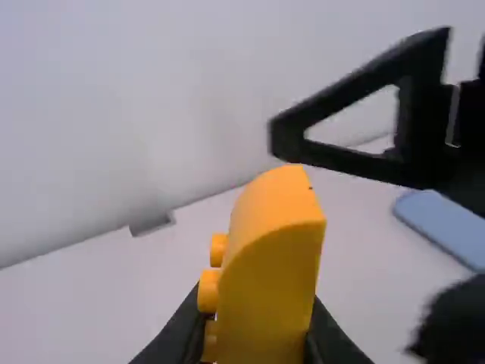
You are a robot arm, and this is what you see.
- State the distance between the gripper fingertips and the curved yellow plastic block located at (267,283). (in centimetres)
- The separation between the fingertips and the curved yellow plastic block located at (267,283) measures 4.0 cm.
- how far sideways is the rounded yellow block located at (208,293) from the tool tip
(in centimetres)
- Measured left/right from the fingertips, the rounded yellow block located at (208,293) sits 0.9 cm to the left.
